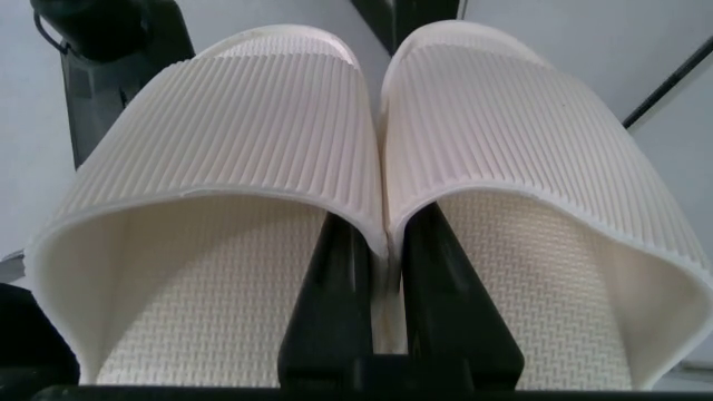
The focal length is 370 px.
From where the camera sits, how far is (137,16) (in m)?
0.375

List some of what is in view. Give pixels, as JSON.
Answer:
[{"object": "white slippers", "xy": [368, 121]}]

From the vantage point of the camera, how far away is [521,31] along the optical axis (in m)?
0.538

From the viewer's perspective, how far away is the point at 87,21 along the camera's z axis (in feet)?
1.131

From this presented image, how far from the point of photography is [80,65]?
38.6 cm

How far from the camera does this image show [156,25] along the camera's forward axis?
15.47 inches
